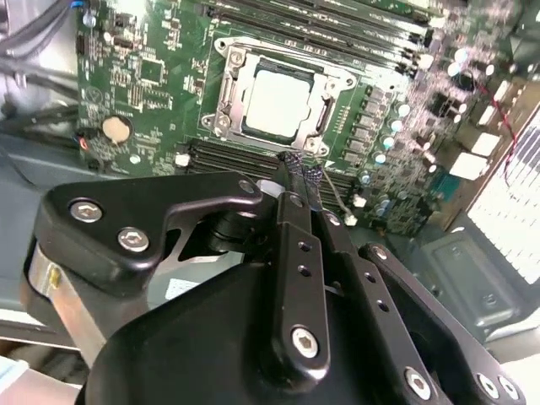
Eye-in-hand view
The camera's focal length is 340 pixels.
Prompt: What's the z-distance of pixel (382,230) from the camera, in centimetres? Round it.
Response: 31 cm

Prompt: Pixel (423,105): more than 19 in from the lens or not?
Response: nope

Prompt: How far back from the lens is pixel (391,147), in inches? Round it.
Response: 11 in

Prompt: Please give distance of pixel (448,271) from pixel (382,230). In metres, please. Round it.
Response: 0.08 m

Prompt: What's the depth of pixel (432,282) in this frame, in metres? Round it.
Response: 0.24 m

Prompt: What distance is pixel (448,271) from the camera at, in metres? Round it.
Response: 0.23 m

